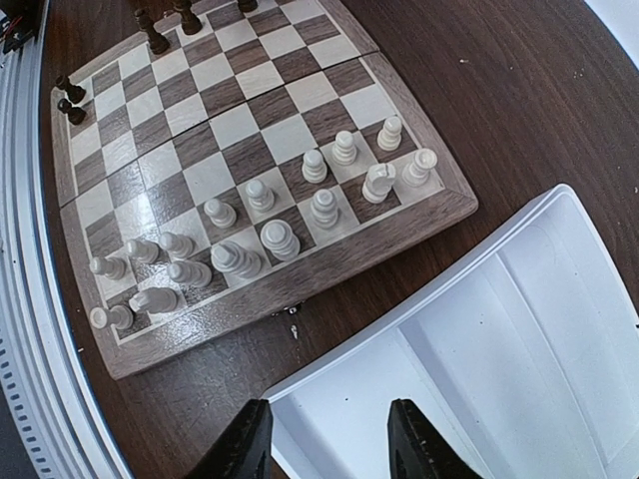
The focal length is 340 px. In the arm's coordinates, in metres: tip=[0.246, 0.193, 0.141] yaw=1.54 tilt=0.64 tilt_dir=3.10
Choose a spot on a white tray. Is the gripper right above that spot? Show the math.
White tray: pixel (515, 349)
Where the gripper would land: (328, 369)
Gap right in the image ≈ 0.139 m
Gap up in the image ≈ -0.003 m
Image right, in the arm's axes = (cos(yaw), sin(yaw)) = (cos(1.54), sin(1.54)) = (0.031, 1.000)
Image up, in the arm's axes = (-sin(yaw), cos(yaw)) = (-1.000, 0.031)
Move = gap right · image right + gap up · image up = 0.139 · (0.031, 1.000) + (-0.003) · (-1.000, 0.031) = (0.007, 0.139) m
Target = tip + move = (0.246, 0.193) + (0.007, 0.139) = (0.253, 0.332) m
Distance to move = √(0.007² + 0.139²) = 0.139 m
Lined up (within 0.02 m)? 0.139 ≥ 0.02, so no
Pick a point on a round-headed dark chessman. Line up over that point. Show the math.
Round-headed dark chessman: pixel (74, 114)
Where the gripper would land: (328, 369)
Gap right in the image ≈ -0.214 m
Gap up in the image ≈ 0.186 m
Image right, in the arm's axes = (cos(yaw), sin(yaw)) = (cos(1.54), sin(1.54)) = (0.031, 1.000)
Image up, in the arm's axes = (-sin(yaw), cos(yaw)) = (-1.000, 0.031)
Move = gap right · image right + gap up · image up = -0.214 · (0.031, 1.000) + 0.186 · (-1.000, 0.031) = (-0.193, -0.208) m
Target = tip + move = (0.246, 0.193) + (-0.193, -0.208) = (0.053, -0.015) m
Distance to move = √((-0.193)² + (-0.208)²) = 0.284 m
Lined up before moving (within 0.02 m)? 0.284 ≥ 0.02, so no
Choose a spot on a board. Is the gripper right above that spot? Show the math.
Board: pixel (205, 117)
Where the gripper would land: (328, 369)
Gap right in the image ≈ -0.088 m
Gap up in the image ≈ 0.169 m
Image right, in the arm's axes = (cos(yaw), sin(yaw)) = (cos(1.54), sin(1.54)) = (0.031, 1.000)
Image up, in the arm's axes = (-sin(yaw), cos(yaw)) = (-1.000, 0.031)
Move = gap right · image right + gap up · image up = -0.088 · (0.031, 1.000) + 0.169 · (-1.000, 0.031) = (-0.172, -0.083) m
Target = tip + move = (0.246, 0.193) + (-0.172, -0.083) = (0.074, 0.110) m
Distance to move = √((-0.172)² + (-0.083)²) = 0.191 m
Lined up (within 0.02 m)? 0.191 ≥ 0.02, so no
